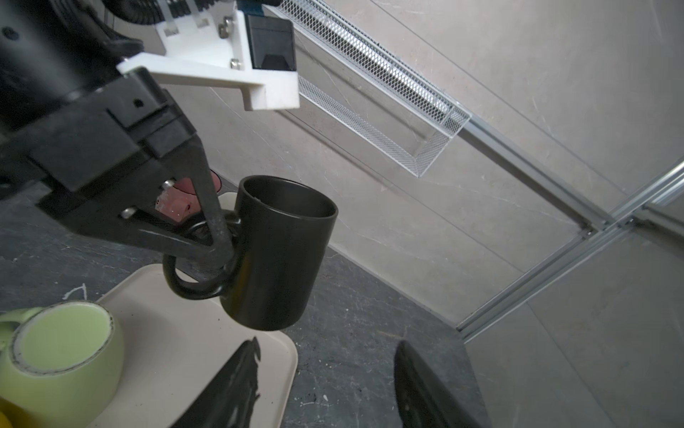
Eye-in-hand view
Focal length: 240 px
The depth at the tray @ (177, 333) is 326 mm.
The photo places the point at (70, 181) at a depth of 88 mm.
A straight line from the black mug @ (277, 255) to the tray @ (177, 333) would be 265 mm long.
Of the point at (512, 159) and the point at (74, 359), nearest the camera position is the point at (74, 359).
